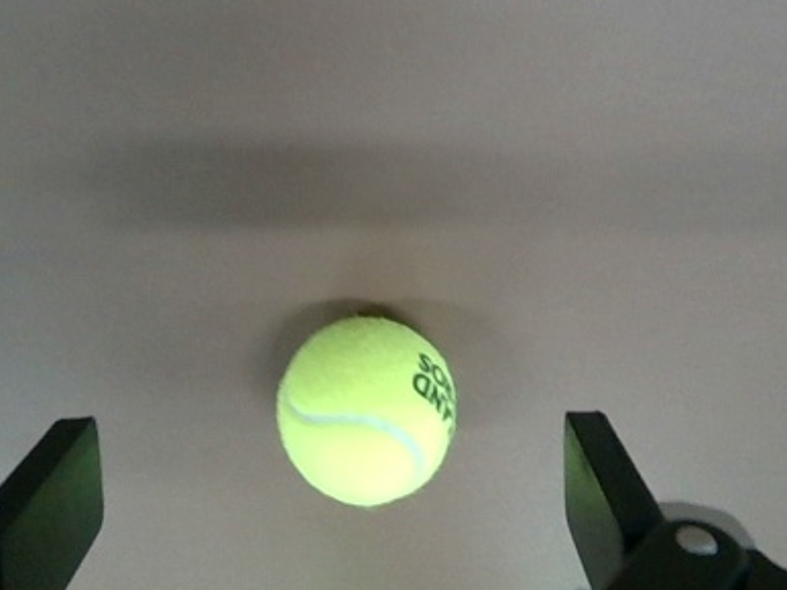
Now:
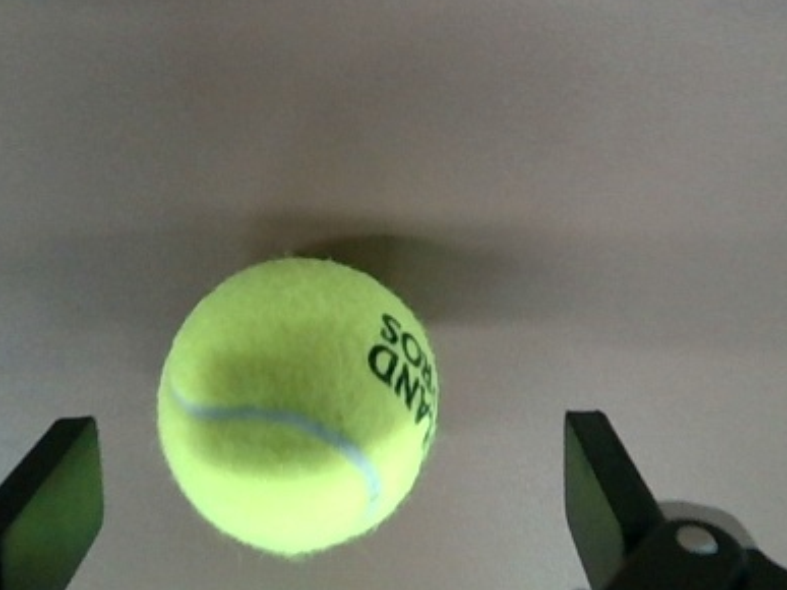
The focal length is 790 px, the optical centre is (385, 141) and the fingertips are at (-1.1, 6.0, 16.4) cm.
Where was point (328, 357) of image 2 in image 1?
[388, 383]
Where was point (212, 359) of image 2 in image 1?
[317, 386]
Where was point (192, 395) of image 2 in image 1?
[305, 408]
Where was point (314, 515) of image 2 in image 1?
[381, 481]
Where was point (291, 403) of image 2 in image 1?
[366, 412]
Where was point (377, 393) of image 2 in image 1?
[419, 403]
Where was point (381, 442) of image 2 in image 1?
[422, 434]
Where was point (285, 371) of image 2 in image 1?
[363, 392]
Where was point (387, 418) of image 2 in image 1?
[425, 418]
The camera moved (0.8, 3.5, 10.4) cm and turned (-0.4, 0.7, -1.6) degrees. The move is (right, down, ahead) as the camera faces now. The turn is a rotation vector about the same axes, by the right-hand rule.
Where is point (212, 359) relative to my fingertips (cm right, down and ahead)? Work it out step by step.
In image 1: (317, 386)
Lens distortion: small
With the camera's turn undone = (317, 386) rotated by (0.4, -0.7, 1.6) degrees = (301, 378)
Disparity in x = 301 - 212 = 89 px
Pixels from centre = 301 - 385 = -84 px
Depth = (focal length * move right - pixels from centre * move ahead) / disparity = (790 * 0.8 - (-84) * 10.4) / 89 = (632 - (-873.6)) / 89 = 1505.6 / 89 = 16.9 cm
Right of the camera = (x - centre x) * depth / focal length = (212 - 385) * 16.9 / 790 = -3.7 cm
Down from the camera = (y - centre y) * depth / focal length = (359 - 141) * 16.9 / 790 = 4.7 cm
Offset = (right, down, depth) - fingertips = (-3.7, 4.7, 16.9) - (-1.1, 6.0, 16.4) = (-2.6, -1.3, 0.5) cm
Between the fingers? maybe
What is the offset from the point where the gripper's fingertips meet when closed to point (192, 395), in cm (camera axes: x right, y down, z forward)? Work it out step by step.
In image 1: (305, 408)
Lens distortion: small
With the camera's turn undone = (305, 408) rotated by (0.4, -0.7, 1.6) degrees = (288, 400)
Disparity in x = 288 - 192 = 96 px
Pixels from centre = 288 - 385 = -97 px
Depth = (focal length * move right - pixels from centre * move ahead) / disparity = (790 * 0.8 - (-97) * 10.4) / 96 = (632 - (-1008.8)) / 96 = 1640.8 / 96 = 17.1 cm
Right of the camera = (x - centre x) * depth / focal length = (192 - 385) * 17.1 / 790 = -4.2 cm
Down from the camera = (y - centre y) * depth / focal length = (395 - 141) * 17.1 / 790 = 5.5 cm
Offset = (right, down, depth) - fingertips = (-4.2, 5.5, 17.1) - (-1.1, 6.0, 16.4) = (-3.1, -0.5, 0.7) cm
Between the fingers? maybe
